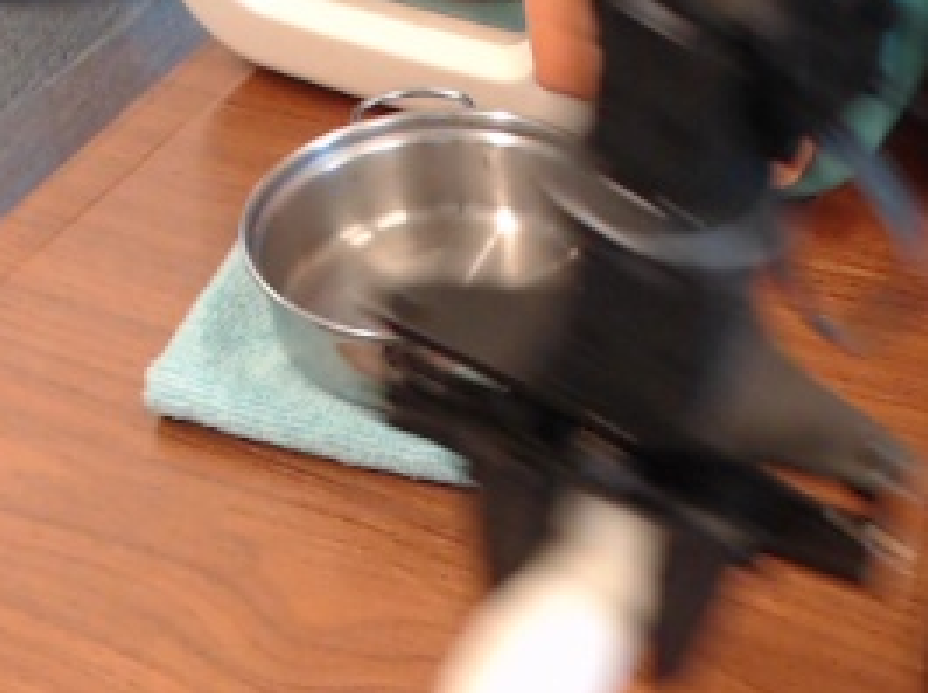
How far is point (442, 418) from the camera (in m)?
0.403
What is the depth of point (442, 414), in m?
0.403
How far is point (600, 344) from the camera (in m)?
0.367
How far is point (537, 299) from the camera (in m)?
0.394
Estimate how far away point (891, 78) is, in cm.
33.6
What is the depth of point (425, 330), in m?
0.386
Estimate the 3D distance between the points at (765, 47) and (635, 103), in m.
0.025
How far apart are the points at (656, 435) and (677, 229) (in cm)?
4.5
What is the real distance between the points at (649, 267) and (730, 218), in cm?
1.5
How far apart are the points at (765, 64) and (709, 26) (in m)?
0.011
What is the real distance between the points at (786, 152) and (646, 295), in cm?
3.6
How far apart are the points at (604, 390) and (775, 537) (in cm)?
4.5
